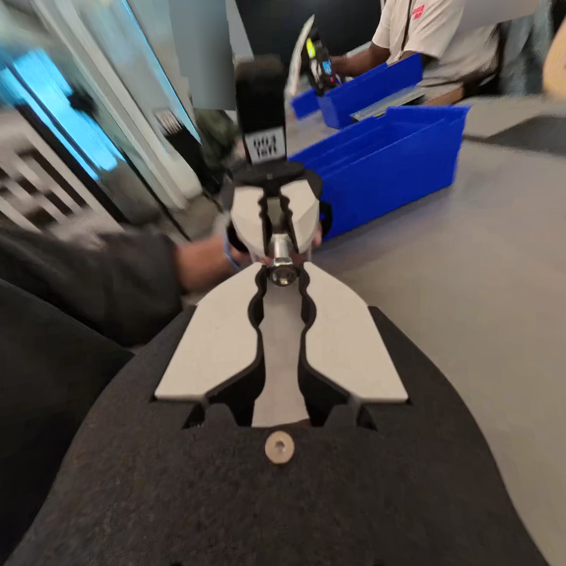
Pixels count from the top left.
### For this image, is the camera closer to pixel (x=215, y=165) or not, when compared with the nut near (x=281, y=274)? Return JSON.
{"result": false}

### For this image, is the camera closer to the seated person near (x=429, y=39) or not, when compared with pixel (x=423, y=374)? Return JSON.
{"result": false}

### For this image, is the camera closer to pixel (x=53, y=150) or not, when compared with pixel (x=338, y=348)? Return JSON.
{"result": false}

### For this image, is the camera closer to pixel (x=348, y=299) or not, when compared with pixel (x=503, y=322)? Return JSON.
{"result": true}

